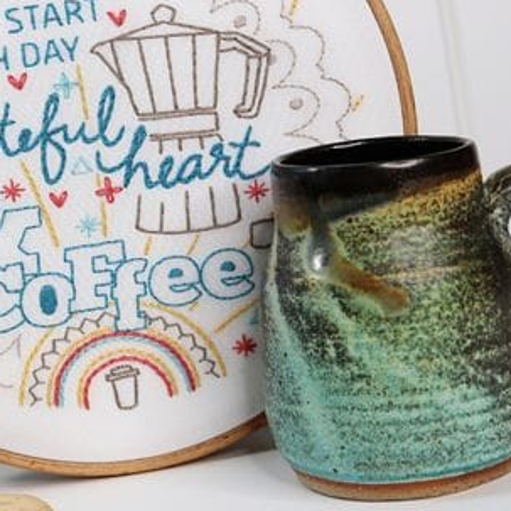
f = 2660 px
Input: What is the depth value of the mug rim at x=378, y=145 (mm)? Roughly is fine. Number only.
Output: 897
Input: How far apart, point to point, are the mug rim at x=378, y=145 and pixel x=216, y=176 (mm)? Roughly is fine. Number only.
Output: 60
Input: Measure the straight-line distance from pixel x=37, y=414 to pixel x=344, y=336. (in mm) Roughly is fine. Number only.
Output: 132
